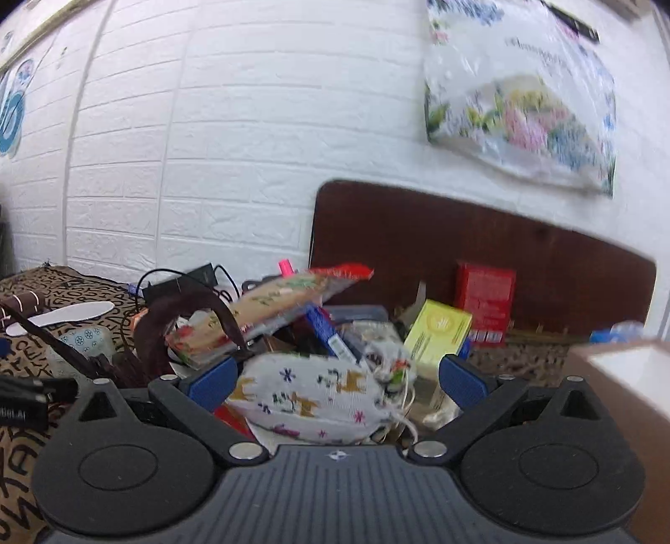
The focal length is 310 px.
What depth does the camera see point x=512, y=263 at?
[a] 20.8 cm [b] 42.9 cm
[b]
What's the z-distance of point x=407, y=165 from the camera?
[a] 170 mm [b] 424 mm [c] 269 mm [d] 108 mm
[b]
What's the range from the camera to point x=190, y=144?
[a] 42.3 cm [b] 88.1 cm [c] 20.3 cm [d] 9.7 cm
[a]
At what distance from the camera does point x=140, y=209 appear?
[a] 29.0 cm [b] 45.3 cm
[b]
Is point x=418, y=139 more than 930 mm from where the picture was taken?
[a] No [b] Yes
[a]
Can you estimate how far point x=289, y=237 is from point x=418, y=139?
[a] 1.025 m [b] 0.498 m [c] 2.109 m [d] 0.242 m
[d]
